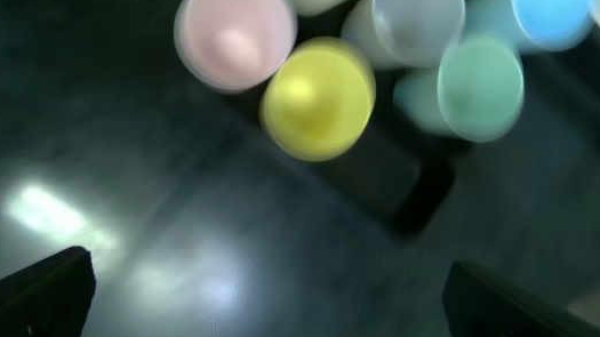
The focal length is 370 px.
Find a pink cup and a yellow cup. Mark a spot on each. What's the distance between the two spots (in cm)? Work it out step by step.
Pink cup: pixel (236, 18), depth ≈ 26.3 cm
Yellow cup: pixel (319, 95), depth ≈ 28.4 cm
Offset across the image ≈ 8.1 cm
Depth offset = 28.4 - 26.3 = 2.1 cm
Straight-line distance = √(offset across the image² + depth offset²) = √(8.1² + 2.1²) = 8.4 cm
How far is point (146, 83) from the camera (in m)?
0.316
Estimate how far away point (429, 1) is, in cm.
27.7
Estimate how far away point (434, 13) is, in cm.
27.8
